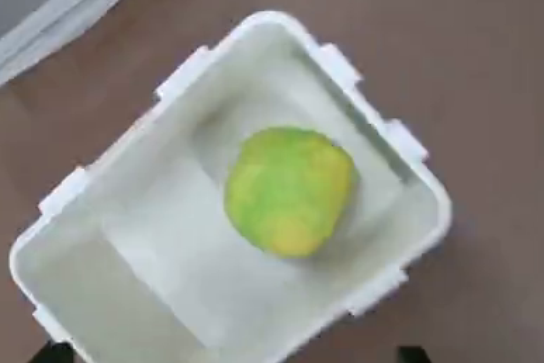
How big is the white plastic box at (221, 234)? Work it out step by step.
Real size ~ 21.9 cm
Opposite edges: (83, 356), (370, 105)
Size in pixels = sqrt((370 - 83)**2 + (356 - 105)**2) = 381 px
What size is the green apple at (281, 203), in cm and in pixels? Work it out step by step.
Real size ~ 8.3 cm
Opposite edges: (259, 248), (317, 132)
Size in pixels = sqrt((317 - 259)**2 + (248 - 132)**2) = 130 px
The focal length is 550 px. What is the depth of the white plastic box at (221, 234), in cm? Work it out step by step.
Depth = focal length * real size / size in pixels = 550 * 21.9 / 381 = 31.6 cm
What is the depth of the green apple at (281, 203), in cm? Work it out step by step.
Depth = focal length * real size / size in pixels = 550 * 8.3 / 130 = 35.1 cm
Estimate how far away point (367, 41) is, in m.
0.370
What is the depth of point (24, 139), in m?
0.414
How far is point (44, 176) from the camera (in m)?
0.416
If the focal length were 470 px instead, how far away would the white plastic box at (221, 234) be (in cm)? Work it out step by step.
Depth = focal length * real size / size in pixels = 470 * 21.9 / 381 = 27.0 cm
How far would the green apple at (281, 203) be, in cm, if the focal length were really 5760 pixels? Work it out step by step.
Depth = focal length * real size / size in pixels = 5760 * 8.3 / 130 = 367.8 cm
